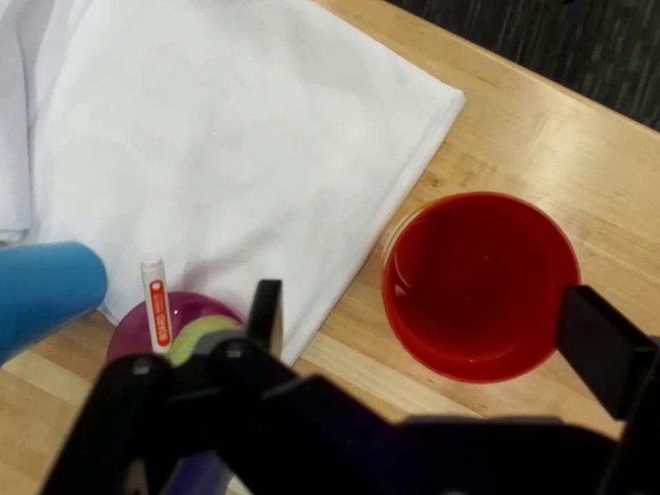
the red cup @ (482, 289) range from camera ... 0.370 m
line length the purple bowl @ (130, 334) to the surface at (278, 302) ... 0.285 m
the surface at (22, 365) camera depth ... 0.442 m
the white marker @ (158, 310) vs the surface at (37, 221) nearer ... the white marker @ (158, 310)
